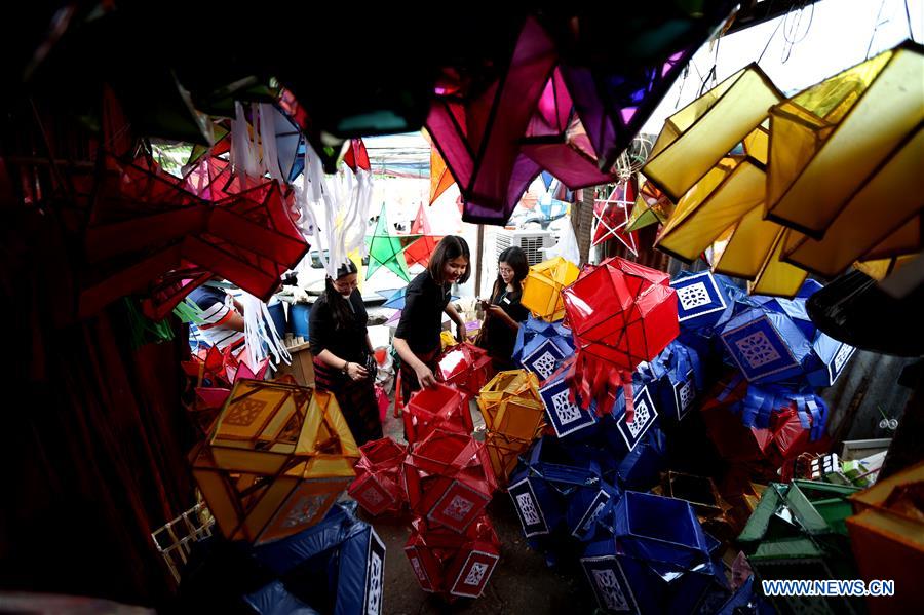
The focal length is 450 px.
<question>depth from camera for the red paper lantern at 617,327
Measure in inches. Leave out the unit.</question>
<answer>60.7</answer>
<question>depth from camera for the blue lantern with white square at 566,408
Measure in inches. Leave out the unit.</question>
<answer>76.4</answer>
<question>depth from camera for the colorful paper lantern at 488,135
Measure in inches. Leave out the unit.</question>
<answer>33.4</answer>
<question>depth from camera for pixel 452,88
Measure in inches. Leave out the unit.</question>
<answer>34.6</answer>
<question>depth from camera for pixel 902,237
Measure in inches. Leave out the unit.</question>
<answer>30.0</answer>
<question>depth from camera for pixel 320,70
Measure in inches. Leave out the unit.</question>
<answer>26.9</answer>
